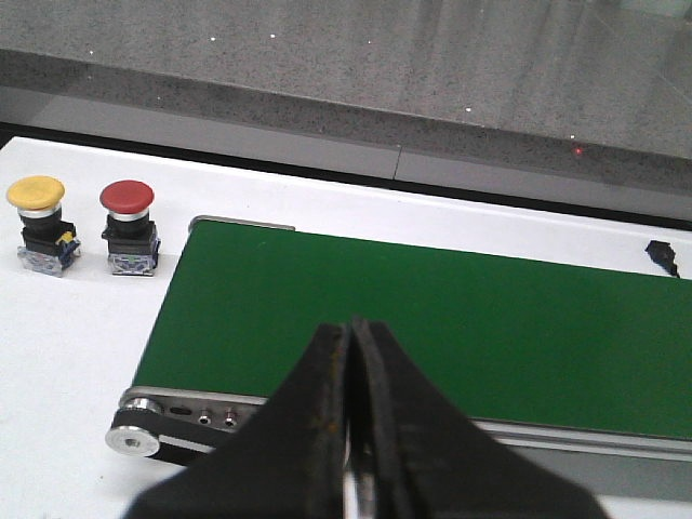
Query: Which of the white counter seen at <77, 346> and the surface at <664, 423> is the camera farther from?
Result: The more distant is the white counter seen at <77, 346>.
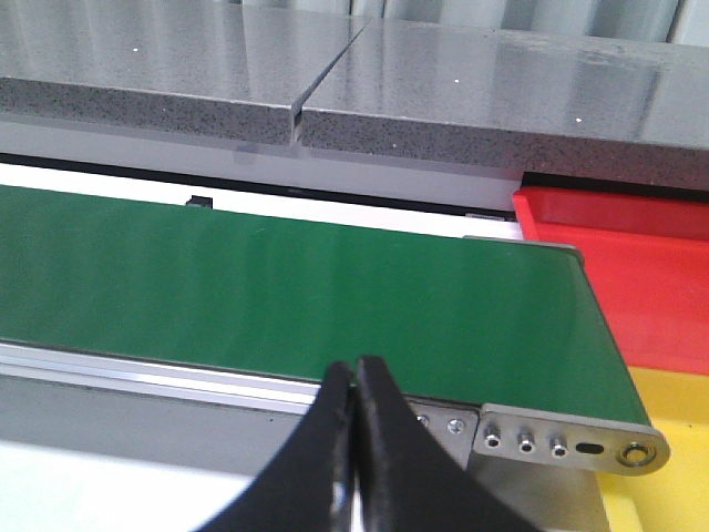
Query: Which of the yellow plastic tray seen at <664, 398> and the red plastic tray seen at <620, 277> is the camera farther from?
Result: The more distant is the red plastic tray.
